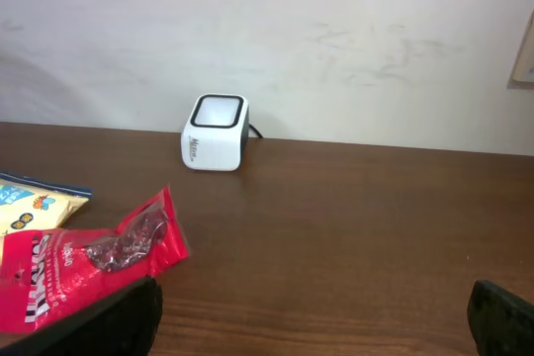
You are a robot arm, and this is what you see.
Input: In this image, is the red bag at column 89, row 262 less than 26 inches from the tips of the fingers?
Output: yes
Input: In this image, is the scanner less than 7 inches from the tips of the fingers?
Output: no
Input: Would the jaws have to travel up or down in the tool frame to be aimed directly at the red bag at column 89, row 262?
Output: down
